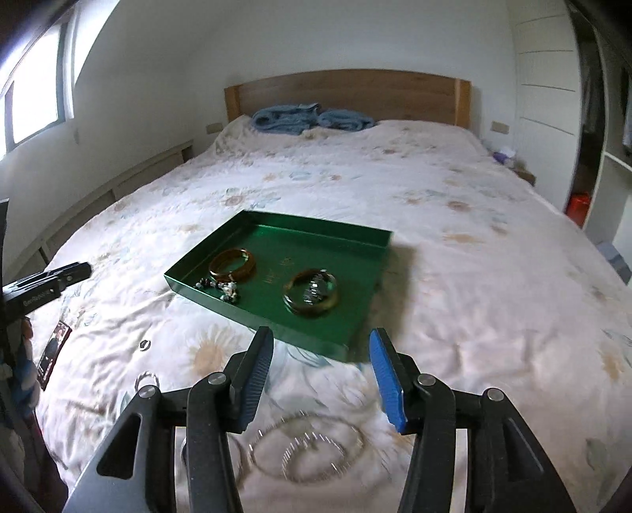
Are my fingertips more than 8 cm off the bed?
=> Yes
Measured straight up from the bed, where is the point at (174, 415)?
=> 15.3 cm
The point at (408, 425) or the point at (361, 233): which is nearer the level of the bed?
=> The point at (361, 233)
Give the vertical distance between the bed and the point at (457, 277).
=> 0.0 cm
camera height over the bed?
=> 22.4 cm
